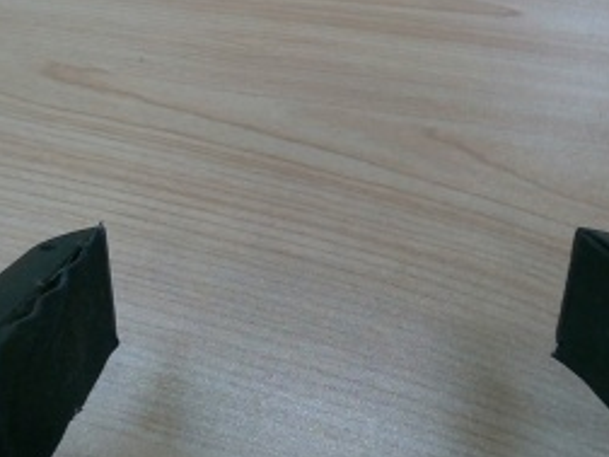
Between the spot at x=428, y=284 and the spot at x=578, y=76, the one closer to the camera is the spot at x=428, y=284.
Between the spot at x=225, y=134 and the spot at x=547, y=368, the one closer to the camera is the spot at x=547, y=368.
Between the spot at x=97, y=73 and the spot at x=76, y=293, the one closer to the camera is the spot at x=76, y=293.
